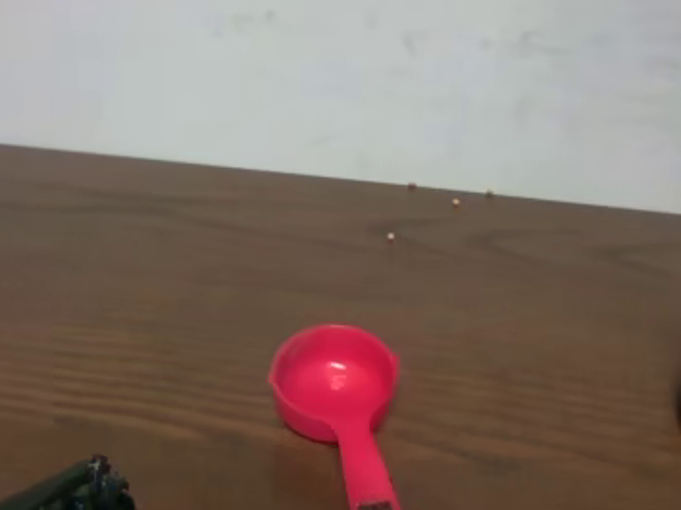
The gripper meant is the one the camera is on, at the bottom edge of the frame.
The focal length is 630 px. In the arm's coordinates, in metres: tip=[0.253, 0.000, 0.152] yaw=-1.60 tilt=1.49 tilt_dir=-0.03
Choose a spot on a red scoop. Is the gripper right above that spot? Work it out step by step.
Red scoop: at (347, 416)
Where the gripper would land: below the image
Offset right in the image ≈ -0.026 m
Offset up in the image ≈ 0.160 m
Image right, in the arm's axes = (cos(yaw), sin(yaw)) = (cos(-1.60), sin(-1.60)) = (-0.029, -1.000)
Image up, in the arm's axes = (-sin(yaw), cos(yaw)) = (1.000, -0.029)
Move = offset right * image right + offset up * image up = -0.026 * (-0.029, -1.000) + 0.160 * (1.000, -0.029) = (0.161, 0.021) m
New position = tip + move = (0.253, 0.000) + (0.161, 0.021) = (0.414, 0.021) m
Distance to move = sqrt(0.161^2 + 0.021^2) = 0.162 m
Lined up (within 0.02 m)? 0.162 >= 0.02, so no
